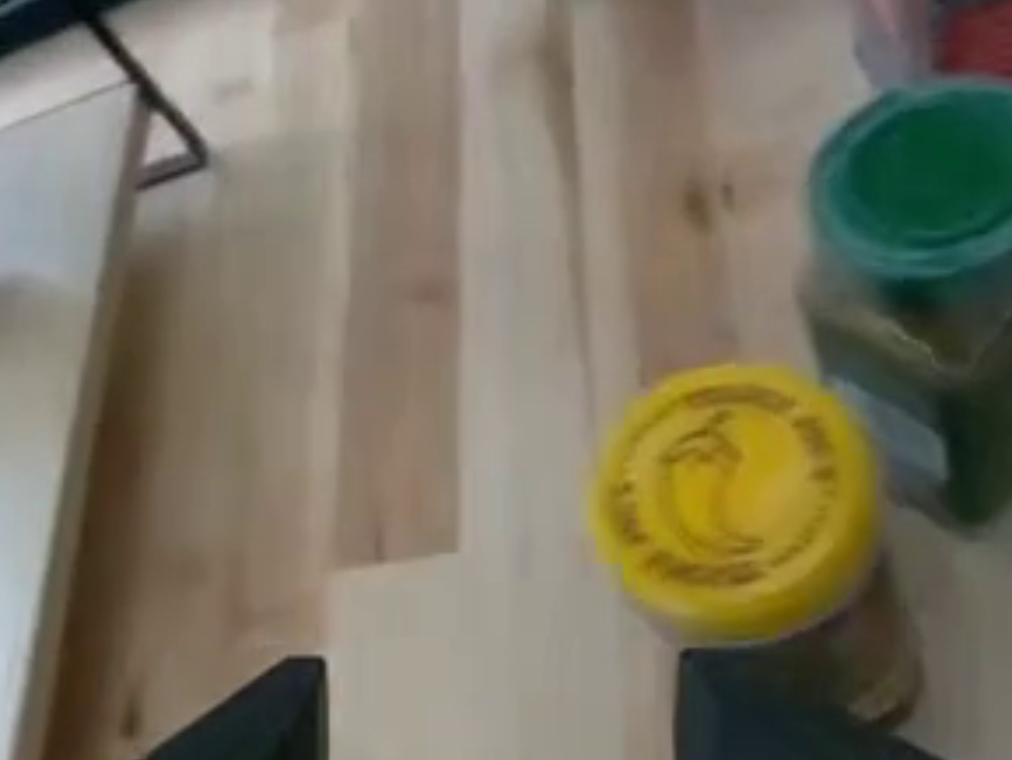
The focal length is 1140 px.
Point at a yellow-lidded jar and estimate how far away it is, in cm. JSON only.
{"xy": [737, 481], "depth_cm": 19.1}
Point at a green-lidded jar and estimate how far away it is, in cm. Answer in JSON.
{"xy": [947, 285], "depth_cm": 19.7}
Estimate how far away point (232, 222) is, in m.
0.457
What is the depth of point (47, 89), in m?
0.563
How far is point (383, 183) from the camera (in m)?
0.427
